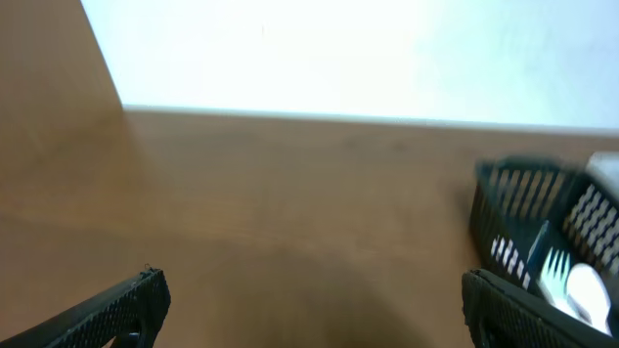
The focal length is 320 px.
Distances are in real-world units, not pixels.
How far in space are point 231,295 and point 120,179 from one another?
0.303 meters

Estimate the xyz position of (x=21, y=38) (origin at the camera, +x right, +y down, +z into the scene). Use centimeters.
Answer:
(-45.8, -21.5, 50.3)

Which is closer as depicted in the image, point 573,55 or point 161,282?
point 161,282

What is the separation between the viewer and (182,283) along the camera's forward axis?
34.4 centimetres

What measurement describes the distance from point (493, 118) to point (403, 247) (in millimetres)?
384

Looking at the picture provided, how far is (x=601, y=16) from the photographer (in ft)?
1.575

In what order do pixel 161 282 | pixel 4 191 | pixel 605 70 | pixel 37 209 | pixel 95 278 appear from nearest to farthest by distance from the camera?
pixel 161 282, pixel 95 278, pixel 37 209, pixel 4 191, pixel 605 70

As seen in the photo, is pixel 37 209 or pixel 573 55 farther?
pixel 573 55

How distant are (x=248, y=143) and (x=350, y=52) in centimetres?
24.7

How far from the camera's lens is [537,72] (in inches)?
21.31

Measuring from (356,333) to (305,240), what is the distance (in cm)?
12.6

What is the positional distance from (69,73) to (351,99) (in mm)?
534

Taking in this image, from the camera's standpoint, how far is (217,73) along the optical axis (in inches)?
25.31

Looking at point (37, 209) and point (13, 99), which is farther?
point (13, 99)

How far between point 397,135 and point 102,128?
595 mm

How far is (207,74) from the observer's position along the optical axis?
2.124 feet

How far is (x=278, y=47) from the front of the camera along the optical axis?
0.592 m

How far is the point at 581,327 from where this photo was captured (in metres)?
0.059

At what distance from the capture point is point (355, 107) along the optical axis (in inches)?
25.00

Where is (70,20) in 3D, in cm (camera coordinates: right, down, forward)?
(-43.7, -28.2, 57.9)

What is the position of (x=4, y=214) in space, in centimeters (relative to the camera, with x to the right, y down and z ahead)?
(-42.8, 5.7, 44.4)

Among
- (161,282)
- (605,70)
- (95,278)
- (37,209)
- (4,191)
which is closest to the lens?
(161,282)

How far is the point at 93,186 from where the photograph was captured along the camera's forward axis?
0.491 meters
